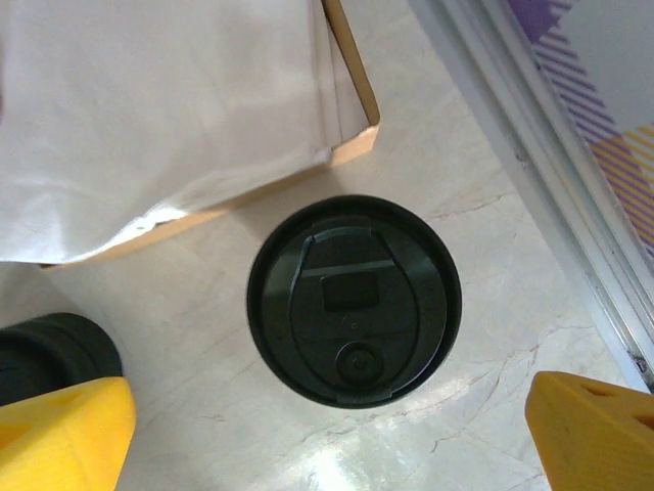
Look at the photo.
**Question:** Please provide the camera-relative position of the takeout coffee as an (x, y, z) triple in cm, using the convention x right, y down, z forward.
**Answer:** (1.2, 2.1, 15.4)

